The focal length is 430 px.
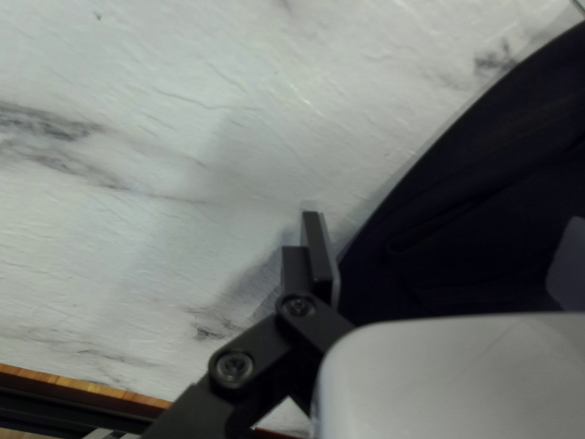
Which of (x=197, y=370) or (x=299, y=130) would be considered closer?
(x=299, y=130)

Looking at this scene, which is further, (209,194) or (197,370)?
(197,370)

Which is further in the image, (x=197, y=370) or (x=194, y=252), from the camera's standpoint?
(x=197, y=370)

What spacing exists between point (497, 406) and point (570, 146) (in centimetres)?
13.6

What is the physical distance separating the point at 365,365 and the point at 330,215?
11.7 cm

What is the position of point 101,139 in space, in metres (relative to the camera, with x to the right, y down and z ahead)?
(-0.068, -0.029, 0.149)

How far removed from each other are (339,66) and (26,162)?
0.383ft

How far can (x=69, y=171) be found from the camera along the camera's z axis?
15.4cm

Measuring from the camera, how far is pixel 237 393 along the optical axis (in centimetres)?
9.0

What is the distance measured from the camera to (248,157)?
0.16m

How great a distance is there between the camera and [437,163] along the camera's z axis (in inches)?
6.78

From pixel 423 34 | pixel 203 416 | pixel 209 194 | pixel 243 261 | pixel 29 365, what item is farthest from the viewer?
pixel 29 365

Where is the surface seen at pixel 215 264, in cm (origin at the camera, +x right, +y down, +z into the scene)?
(-3.5, 2.1, 19.4)

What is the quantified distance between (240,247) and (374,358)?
0.12 meters

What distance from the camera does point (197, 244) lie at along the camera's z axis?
0.18m

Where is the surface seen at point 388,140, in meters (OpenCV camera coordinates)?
(0.037, -0.031, 0.169)

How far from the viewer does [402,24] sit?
5.63 inches

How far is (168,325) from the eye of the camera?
0.21 meters

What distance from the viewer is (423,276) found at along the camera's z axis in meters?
0.19

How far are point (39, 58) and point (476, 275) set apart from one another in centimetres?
18.7

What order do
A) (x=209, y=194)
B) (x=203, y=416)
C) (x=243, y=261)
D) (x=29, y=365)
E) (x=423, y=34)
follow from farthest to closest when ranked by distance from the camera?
1. (x=29, y=365)
2. (x=243, y=261)
3. (x=209, y=194)
4. (x=423, y=34)
5. (x=203, y=416)

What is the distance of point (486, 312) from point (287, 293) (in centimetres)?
12.6

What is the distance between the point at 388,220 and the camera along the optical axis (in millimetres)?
180
